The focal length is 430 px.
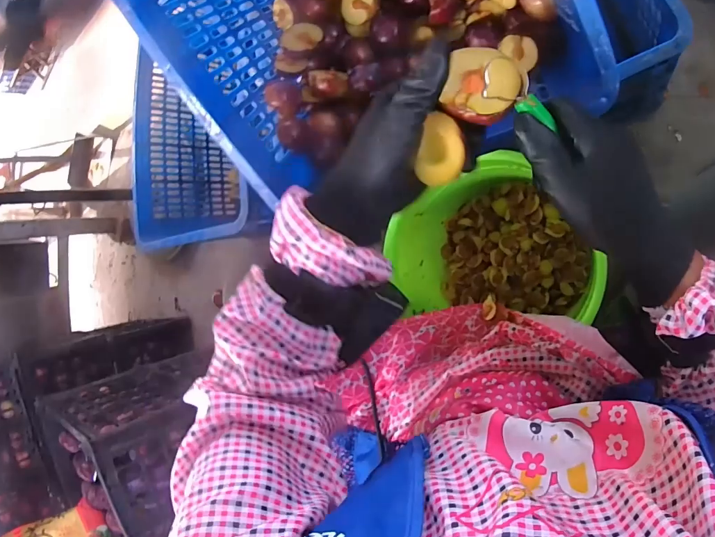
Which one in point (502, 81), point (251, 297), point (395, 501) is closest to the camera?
point (395, 501)

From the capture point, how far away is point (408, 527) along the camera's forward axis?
0.199 m

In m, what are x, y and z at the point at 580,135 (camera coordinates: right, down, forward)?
(0.139, -0.087, 0.235)

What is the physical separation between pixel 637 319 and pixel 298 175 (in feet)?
1.279

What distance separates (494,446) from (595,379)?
11.2cm

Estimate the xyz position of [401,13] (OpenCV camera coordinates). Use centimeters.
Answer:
(4.6, -32.3, 46.9)

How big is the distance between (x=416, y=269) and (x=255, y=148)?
27.5 cm

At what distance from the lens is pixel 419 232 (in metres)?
0.585

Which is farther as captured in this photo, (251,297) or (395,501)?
(251,297)

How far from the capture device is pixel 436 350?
1.576 ft

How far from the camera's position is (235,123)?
0.467 meters

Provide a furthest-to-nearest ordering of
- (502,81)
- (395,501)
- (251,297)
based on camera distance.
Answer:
(251,297) > (502,81) > (395,501)

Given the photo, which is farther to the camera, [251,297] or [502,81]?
[251,297]

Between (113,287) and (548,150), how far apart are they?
1.587 metres

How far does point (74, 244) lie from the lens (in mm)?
1661

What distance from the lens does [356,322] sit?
0.344 meters

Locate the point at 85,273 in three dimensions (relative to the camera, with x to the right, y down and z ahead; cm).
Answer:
(-122.0, 0.9, 162.1)

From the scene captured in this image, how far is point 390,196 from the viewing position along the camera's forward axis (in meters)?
0.306

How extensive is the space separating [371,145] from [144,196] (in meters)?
0.674

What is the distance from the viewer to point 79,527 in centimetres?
59.7

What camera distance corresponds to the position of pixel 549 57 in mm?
382

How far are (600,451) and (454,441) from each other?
10.7 centimetres
